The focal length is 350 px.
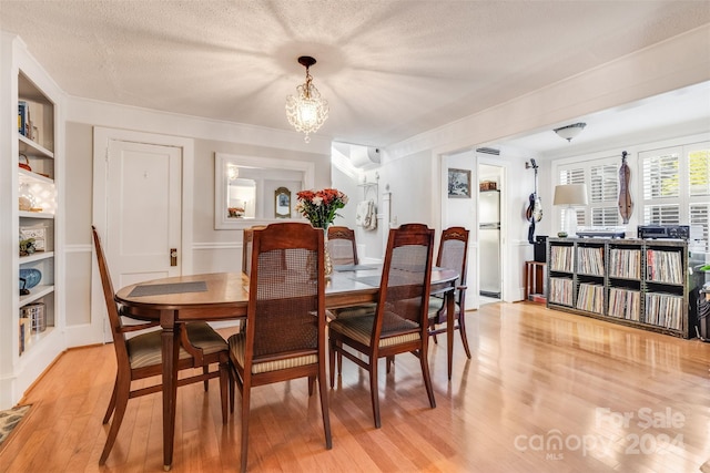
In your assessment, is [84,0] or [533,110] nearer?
[84,0]

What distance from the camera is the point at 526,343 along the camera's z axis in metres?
3.39

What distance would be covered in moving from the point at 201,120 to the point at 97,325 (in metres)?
2.36

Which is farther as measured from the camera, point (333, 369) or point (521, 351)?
point (521, 351)

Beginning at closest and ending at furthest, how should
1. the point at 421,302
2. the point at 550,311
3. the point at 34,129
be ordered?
the point at 421,302 → the point at 34,129 → the point at 550,311

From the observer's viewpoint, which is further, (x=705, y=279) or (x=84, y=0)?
(x=705, y=279)

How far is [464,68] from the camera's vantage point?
2.65 m

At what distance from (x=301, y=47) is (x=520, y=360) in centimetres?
300

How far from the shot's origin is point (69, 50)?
7.88ft

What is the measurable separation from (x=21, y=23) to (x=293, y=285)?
7.66 ft

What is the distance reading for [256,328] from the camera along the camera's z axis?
166 centimetres

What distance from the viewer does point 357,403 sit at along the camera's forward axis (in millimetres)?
2270

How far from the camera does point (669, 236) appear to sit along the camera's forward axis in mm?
3795

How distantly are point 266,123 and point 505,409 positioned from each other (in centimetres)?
361

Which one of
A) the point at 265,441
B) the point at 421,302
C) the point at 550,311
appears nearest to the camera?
the point at 265,441

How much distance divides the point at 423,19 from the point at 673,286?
4.07 m

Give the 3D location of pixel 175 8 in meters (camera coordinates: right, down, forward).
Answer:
(-1.00, -1.28, 1.94)

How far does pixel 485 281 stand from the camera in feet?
19.2

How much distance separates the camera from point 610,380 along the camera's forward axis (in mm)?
2566

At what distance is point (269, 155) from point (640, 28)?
11.6 ft

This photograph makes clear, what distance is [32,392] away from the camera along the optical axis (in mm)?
2410

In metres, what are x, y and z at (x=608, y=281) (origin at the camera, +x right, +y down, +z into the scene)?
(3.13, 0.56, 4.29)

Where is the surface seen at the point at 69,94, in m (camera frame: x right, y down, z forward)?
(-2.64, -1.31, 3.21)
